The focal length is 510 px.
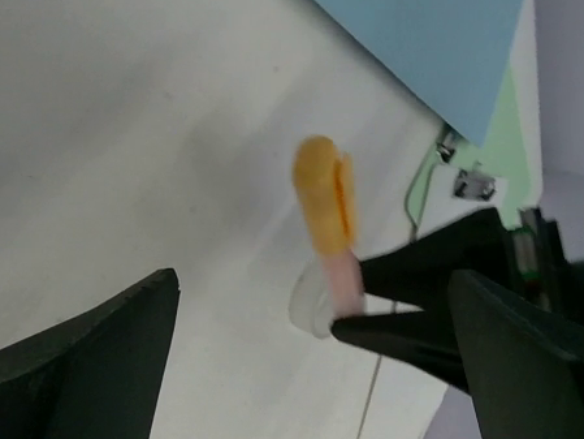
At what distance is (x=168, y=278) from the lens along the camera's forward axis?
0.144 metres

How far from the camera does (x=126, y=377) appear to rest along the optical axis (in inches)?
4.40

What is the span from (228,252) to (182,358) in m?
0.062

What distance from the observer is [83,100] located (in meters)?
0.197

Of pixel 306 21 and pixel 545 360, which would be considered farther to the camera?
pixel 306 21

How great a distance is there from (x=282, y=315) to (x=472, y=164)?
0.287 metres

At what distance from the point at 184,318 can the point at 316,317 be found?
0.365 ft

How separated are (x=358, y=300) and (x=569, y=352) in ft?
0.492

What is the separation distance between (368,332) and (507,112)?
0.428 meters

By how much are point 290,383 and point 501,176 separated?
38.0 centimetres

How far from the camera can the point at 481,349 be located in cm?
11.8

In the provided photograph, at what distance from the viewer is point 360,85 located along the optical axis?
0.330 m

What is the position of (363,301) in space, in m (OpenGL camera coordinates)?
(0.033, -0.037, -0.233)

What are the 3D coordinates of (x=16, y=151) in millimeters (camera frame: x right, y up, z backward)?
(-98, 24, -184)

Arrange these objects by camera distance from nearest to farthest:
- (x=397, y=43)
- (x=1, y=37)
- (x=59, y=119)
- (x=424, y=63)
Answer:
(x=1, y=37) → (x=59, y=119) → (x=397, y=43) → (x=424, y=63)

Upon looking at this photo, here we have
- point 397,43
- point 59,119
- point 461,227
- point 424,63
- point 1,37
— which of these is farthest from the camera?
point 424,63

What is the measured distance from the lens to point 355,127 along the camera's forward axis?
1.116 feet

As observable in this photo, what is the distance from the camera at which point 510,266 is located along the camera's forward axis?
0.205 m

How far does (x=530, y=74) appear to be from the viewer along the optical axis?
0.587m

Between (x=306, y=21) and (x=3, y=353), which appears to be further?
(x=306, y=21)

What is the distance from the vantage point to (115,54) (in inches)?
7.89

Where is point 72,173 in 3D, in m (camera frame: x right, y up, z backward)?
(-0.085, 0.018, -0.202)

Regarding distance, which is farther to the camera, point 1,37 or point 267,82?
point 267,82
